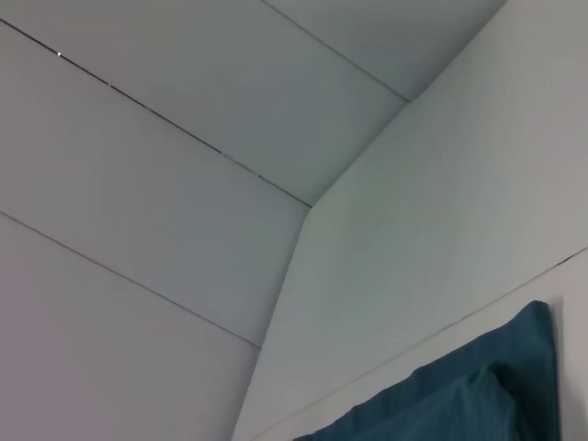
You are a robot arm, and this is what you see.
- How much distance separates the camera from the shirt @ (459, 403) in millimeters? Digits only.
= 461
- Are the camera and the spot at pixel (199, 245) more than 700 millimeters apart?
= Yes.
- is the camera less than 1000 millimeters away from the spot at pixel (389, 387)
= Yes.
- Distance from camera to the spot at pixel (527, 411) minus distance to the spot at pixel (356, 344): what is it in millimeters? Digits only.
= -331
